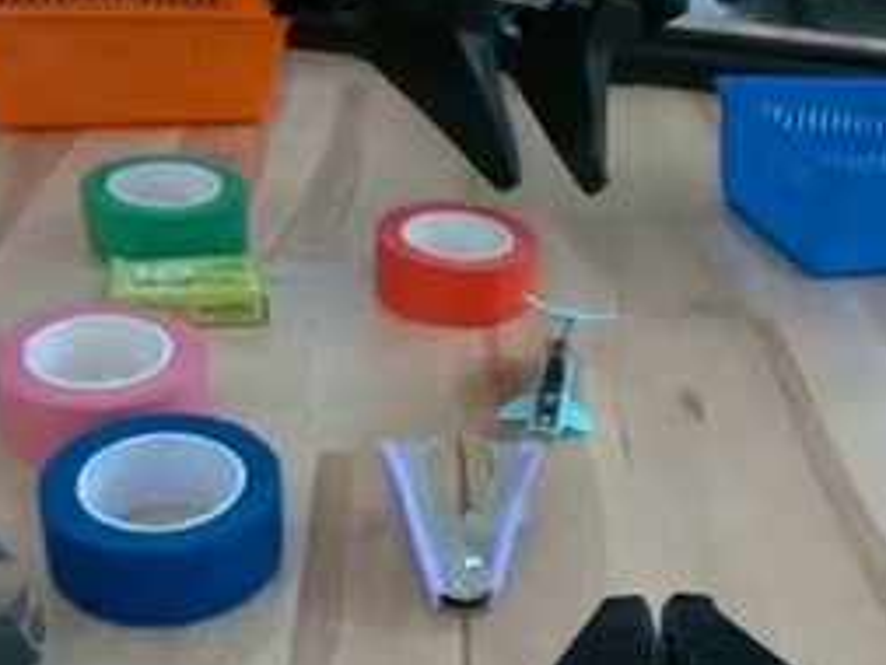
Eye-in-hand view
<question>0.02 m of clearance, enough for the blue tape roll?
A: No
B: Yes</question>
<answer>A</answer>
